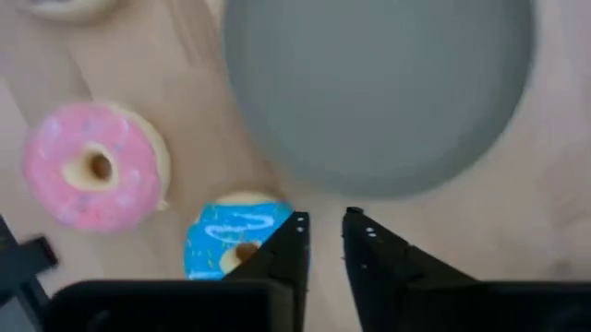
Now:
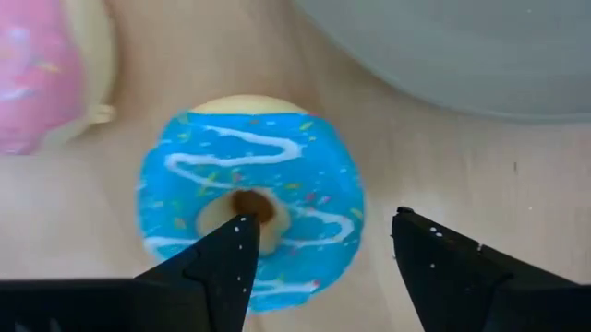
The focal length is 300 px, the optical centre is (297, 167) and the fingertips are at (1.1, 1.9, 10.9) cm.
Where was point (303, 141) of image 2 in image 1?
[275, 216]
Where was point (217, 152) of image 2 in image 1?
[232, 225]
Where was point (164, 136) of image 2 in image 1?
[203, 218]
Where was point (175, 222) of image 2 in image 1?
[209, 263]
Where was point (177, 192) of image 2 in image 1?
[210, 246]
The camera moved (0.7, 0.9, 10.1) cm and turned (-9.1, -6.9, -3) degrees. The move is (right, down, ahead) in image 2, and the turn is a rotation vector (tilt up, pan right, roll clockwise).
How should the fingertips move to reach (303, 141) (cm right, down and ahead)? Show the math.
Match in image 1: (275, 216)
Lens distortion: small
With the camera's turn undone = (275, 216) rotated by (9.1, 6.9, 3) degrees = (310, 168)
Shift in y = 168 - 141 = 27 px
Pixels from centre = 168 - 167 = 1 px
Depth = (focal length * move down - pixels from centre * move ahead) / shift = (300 * 0.9 - 1 * 10.1) / 27 = (270 - 10.1) / 27 = 259.9 / 27 = 9.6 cm
Right of the camera = (x - centre x) * depth / focal length = (303 - 297) * 9.6 / 300 = 0.2 cm
Down from the camera = (y - centre y) * depth / focal length = (141 - 167) * 9.6 / 300 = -0.8 cm
Offset = (right, down, depth) - fingertips = (0.2, -0.8, 9.6) - (1.1, 1.9, 10.9) = (-0.9, -2.7, -1.3) cm
Between the fingers? no
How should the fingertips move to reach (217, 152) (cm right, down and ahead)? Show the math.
Match in image 1: (232, 225)
Lens distortion: small
With the camera's turn undone = (232, 225) rotated by (9.1, 6.9, 3) degrees = (268, 174)
Shift in x = 268 - 217 = 51 px
Pixels from centre = 268 - 297 = -29 px
Depth = (focal length * move right - pixels from centre * move ahead) / shift = (300 * 0.7 - (-29) * 10.1) / 51 = (210 - (-292.9)) / 51 = 502.9 / 51 = 9.9 cm
Right of the camera = (x - centre x) * depth / focal length = (217 - 297) * 9.9 / 300 = -2.6 cm
Down from the camera = (y - centre y) * depth / focal length = (152 - 167) * 9.9 / 300 = -0.5 cm
Offset = (right, down, depth) - fingertips = (-2.6, -0.5, 9.9) - (1.1, 1.9, 10.9) = (-3.7, -2.4, -1.0) cm
Between the fingers? no
